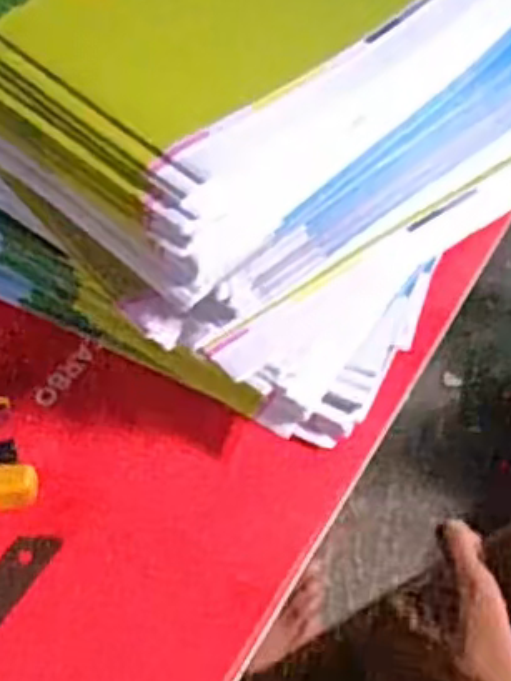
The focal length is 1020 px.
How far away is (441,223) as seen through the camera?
0.47 m

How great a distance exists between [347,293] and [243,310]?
0.07 metres

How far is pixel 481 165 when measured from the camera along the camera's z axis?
477 millimetres

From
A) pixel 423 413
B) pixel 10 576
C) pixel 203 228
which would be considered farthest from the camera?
pixel 423 413

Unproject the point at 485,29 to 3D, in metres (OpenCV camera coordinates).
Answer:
(0.100, -0.135, 0.456)

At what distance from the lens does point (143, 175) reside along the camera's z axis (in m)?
0.36

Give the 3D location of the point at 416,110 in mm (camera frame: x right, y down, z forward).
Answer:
(67, -96, 435)

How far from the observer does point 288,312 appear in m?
0.42

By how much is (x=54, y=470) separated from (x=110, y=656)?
3.11 inches

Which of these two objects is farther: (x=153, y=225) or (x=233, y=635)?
(x=233, y=635)

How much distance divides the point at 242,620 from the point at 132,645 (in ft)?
0.15

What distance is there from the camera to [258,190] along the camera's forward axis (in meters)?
0.38

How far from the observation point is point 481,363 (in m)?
1.51

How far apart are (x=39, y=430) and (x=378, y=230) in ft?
0.55

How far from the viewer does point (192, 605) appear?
1.345ft

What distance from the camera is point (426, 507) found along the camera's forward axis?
135.4cm

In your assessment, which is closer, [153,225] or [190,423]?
[153,225]

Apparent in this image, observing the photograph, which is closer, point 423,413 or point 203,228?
point 203,228

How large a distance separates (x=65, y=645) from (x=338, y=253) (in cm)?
19.3

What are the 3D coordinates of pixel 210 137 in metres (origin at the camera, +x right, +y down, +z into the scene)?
(-0.017, -0.074, 0.375)

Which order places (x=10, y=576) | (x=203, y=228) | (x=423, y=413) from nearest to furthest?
(x=203, y=228) → (x=10, y=576) → (x=423, y=413)

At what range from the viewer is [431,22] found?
0.44m

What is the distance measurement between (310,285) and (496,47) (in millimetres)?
141
